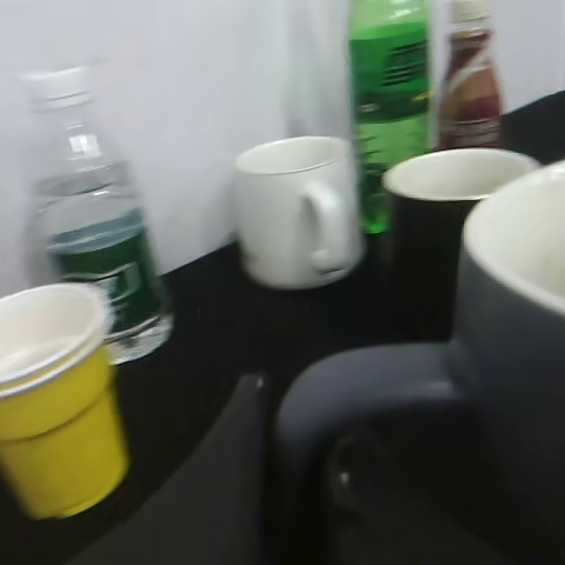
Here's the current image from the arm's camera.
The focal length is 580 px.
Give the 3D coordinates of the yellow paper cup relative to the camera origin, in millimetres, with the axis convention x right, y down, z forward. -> (-85, 63, 225)
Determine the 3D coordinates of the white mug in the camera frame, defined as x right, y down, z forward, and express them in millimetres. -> (14, -44, 368)
